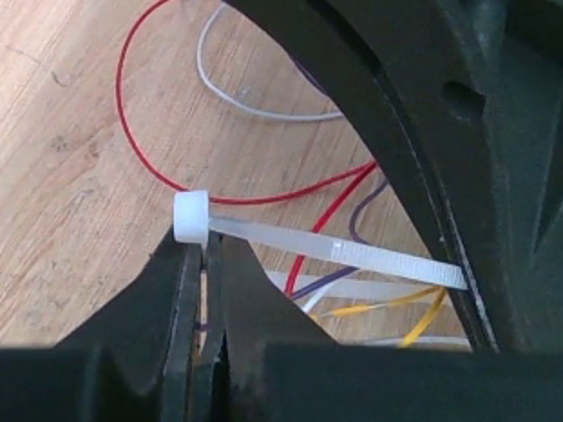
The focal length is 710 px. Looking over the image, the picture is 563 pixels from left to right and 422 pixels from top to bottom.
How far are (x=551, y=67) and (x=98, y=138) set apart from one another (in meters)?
0.221

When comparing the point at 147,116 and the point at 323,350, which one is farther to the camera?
the point at 147,116

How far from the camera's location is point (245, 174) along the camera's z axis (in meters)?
0.291

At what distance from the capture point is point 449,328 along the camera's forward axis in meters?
0.241

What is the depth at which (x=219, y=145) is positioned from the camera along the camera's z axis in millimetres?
302

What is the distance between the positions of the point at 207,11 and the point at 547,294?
24.2cm

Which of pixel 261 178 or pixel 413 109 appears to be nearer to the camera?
pixel 413 109

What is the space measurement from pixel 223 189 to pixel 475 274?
0.154 metres

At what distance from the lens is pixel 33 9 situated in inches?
15.14

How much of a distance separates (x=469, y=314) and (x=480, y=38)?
0.201ft

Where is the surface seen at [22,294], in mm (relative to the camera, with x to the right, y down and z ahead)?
(-108, 35, 288)

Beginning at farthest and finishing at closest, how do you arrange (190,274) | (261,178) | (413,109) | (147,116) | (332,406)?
(147,116) > (261,178) > (413,109) > (190,274) > (332,406)

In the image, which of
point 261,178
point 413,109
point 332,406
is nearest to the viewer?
point 332,406

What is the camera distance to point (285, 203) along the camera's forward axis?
0.280 meters

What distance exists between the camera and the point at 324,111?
297mm

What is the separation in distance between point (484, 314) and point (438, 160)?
1.40 inches

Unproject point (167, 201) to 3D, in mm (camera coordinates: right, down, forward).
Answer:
(-48, -4, 294)

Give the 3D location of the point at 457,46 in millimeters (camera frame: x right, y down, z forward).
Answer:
(29, -28, 121)

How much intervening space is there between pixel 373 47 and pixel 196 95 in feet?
0.649

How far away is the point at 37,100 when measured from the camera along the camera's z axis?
346 mm

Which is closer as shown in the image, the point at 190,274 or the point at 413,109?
the point at 190,274

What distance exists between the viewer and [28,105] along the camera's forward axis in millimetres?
345

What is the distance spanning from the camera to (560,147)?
0.153 m
